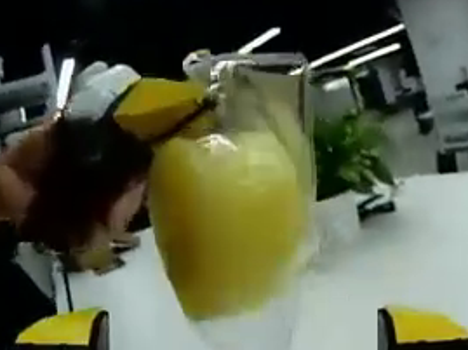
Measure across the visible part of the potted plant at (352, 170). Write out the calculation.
Actual span ≈ 27.6 cm
Edges: (350, 113), (356, 232)
Span in the image = √((356 − 350)² + (232 − 113)²) = 119 px
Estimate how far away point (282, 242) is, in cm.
12.5
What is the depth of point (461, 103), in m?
2.852
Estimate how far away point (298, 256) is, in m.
0.128
